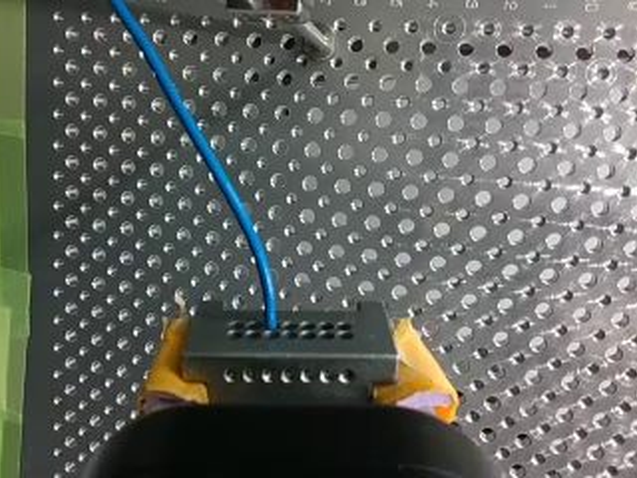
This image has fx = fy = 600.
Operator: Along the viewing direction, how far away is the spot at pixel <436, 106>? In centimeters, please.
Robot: 34.6 cm
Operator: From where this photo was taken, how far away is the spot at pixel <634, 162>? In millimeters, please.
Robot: 331 mm
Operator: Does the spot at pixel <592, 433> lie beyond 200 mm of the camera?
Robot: yes
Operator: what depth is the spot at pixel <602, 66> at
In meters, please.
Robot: 0.327 m
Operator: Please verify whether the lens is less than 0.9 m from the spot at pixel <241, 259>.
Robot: yes
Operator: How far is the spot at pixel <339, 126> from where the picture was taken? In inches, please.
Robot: 14.0 in
